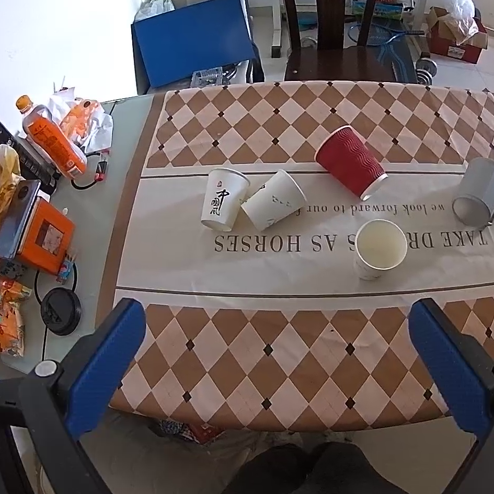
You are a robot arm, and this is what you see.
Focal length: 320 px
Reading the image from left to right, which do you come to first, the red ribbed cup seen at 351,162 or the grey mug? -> the red ribbed cup
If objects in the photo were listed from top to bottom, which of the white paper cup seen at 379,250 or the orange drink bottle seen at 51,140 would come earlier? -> the orange drink bottle
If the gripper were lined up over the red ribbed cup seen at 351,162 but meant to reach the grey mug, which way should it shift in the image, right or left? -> right
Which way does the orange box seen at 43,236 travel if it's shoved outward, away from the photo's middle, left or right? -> left
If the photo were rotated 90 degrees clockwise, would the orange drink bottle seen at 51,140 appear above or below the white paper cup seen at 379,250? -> above
